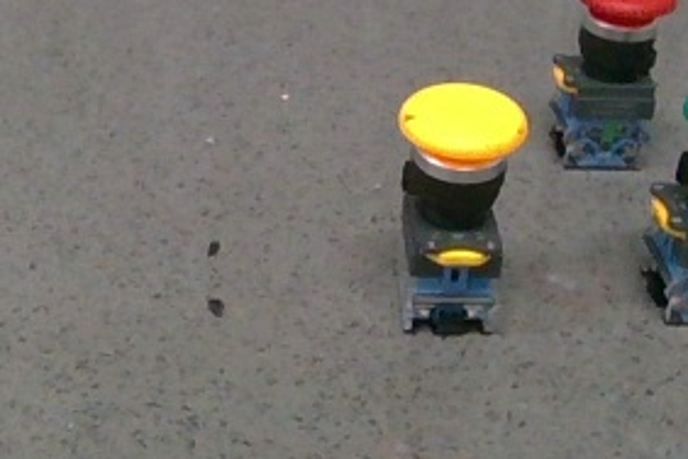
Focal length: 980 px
Input: How much is the width of the yellow cap near (459,123)?
Output: about 3.9 cm
Input: distance from camera to the yellow cap near (459,123)?
Output: about 29.4 cm
